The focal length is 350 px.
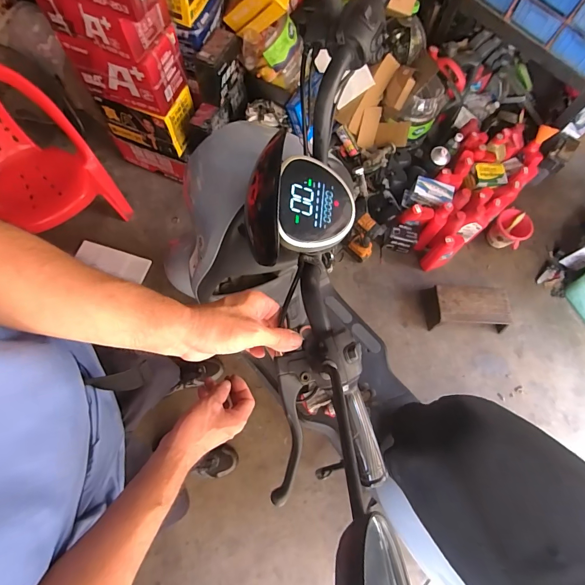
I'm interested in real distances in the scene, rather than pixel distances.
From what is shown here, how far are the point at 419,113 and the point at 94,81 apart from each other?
1.327 meters

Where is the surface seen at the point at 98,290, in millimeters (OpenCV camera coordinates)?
(-171, -1, 304)

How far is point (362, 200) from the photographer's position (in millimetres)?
1633

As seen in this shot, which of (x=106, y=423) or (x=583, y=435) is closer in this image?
(x=106, y=423)

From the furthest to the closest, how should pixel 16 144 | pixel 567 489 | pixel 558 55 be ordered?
pixel 558 55 → pixel 16 144 → pixel 567 489

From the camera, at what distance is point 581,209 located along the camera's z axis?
1.850 meters

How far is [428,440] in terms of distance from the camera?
24.97 inches

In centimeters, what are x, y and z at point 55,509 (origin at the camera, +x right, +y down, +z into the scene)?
(-20.2, 18.4, 29.4)

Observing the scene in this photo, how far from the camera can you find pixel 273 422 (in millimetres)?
1325

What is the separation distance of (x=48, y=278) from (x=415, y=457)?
2.061 ft

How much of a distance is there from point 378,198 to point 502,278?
2.315ft

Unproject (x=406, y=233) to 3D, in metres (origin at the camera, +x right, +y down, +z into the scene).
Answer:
(0.495, -0.256, 1.504)

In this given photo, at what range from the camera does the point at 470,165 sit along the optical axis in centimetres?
158.1

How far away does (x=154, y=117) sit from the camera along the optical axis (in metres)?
1.332

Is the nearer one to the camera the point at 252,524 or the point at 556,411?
the point at 252,524

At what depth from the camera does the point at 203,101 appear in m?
1.405

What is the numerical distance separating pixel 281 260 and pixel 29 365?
0.347 m

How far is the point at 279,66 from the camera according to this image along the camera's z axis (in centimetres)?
141.5

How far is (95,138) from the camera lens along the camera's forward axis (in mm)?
1718

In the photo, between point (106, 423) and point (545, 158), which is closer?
point (106, 423)

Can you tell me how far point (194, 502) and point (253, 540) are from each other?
250 millimetres

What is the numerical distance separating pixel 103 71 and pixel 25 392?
4.470ft

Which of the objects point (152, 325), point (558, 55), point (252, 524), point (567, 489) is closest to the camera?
point (152, 325)
